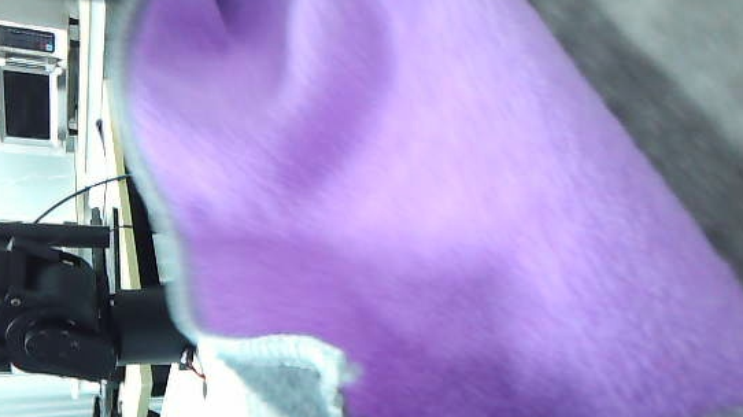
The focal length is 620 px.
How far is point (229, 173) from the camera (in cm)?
18.1
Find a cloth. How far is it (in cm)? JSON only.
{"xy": [385, 173], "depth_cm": 16.5}
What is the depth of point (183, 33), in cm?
19.6
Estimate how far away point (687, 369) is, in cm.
10.4
